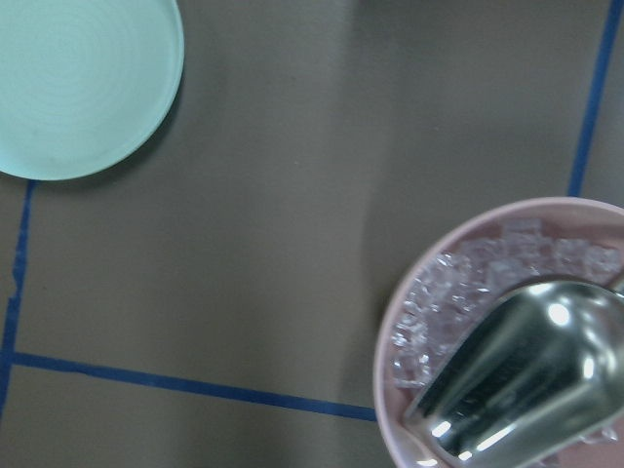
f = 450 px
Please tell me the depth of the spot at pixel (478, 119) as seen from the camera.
0.345 m
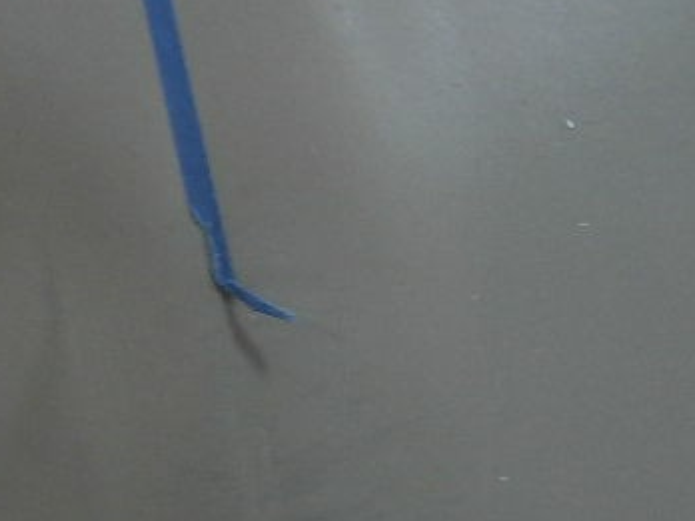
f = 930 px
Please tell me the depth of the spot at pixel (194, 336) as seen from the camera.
0.304 m
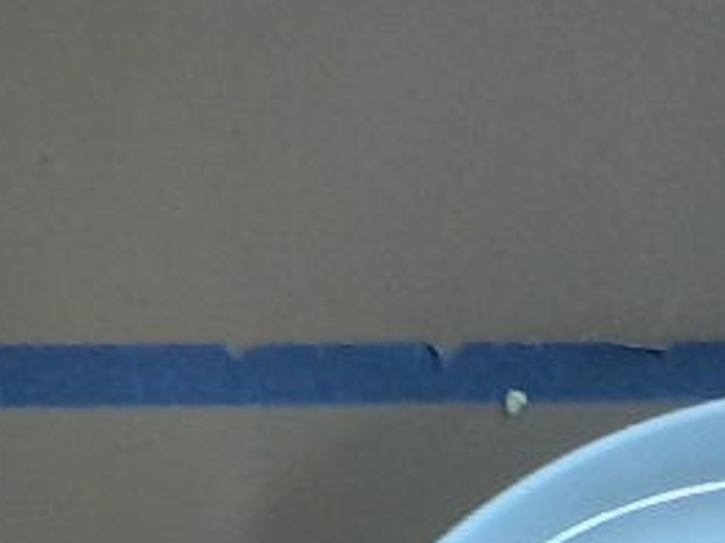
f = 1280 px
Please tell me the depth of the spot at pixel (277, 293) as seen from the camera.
0.198 m
